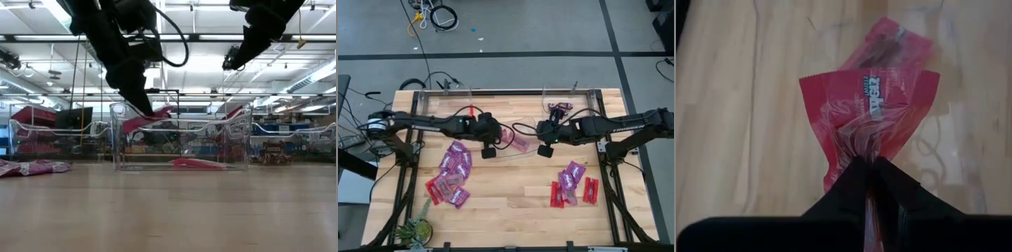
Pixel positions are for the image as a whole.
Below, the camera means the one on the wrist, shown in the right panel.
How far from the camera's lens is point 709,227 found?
3.5 cm

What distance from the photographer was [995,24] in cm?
20.9

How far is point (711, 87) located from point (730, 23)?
0.087m

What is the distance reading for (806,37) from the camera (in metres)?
0.255

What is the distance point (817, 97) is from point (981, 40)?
0.591ft

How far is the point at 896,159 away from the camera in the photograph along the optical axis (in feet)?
0.663

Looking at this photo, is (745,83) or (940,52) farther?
(745,83)

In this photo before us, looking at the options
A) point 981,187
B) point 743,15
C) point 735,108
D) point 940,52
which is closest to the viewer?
point 981,187

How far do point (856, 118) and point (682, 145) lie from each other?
24.7 centimetres

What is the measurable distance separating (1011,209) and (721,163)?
0.894 ft

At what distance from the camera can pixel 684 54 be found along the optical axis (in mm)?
295

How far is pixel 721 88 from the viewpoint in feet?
0.876

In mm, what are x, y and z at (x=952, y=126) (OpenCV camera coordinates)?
(94, 1, 197)

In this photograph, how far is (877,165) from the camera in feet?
0.306

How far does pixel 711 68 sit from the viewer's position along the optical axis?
278 millimetres

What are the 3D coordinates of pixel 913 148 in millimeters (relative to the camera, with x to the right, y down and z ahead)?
(62, 20, 200)

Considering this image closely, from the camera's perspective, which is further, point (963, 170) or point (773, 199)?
point (773, 199)
